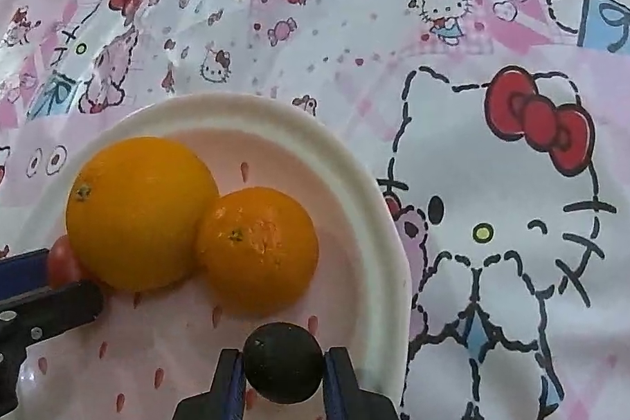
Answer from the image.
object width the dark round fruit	0.9 in.
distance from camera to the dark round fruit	4.3 in.
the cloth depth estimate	5.0 in.
